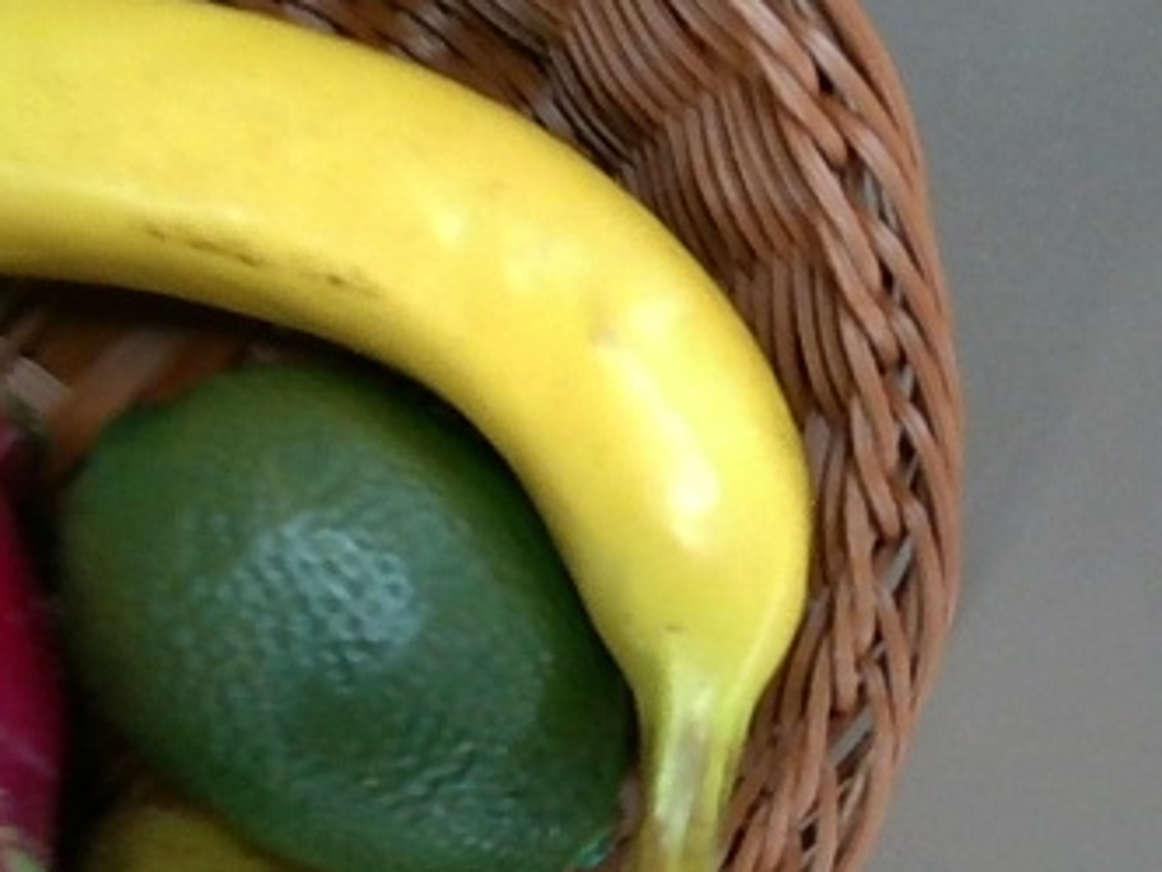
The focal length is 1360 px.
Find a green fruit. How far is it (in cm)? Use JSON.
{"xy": [327, 618], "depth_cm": 15.8}
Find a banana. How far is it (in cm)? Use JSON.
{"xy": [8, 120], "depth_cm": 15.4}
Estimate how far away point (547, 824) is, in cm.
17.2
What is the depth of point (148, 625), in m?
0.157
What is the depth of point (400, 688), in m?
0.161
